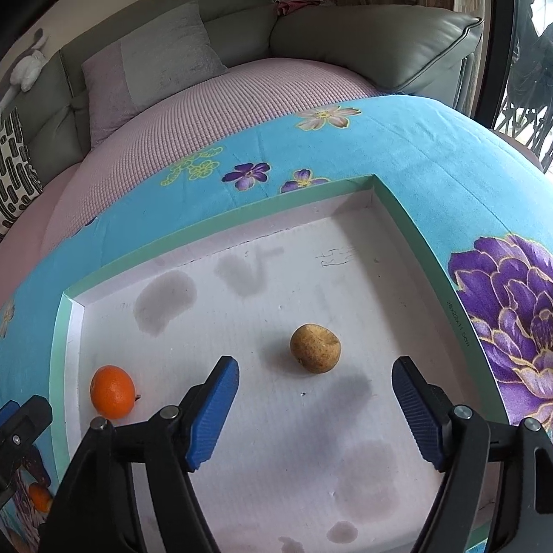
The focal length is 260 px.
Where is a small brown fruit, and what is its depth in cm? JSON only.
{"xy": [315, 346], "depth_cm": 12.4}
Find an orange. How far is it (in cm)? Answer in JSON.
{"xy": [112, 389], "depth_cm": 11.7}
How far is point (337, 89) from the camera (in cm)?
33.5
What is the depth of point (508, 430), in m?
0.062
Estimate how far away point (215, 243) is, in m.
0.180
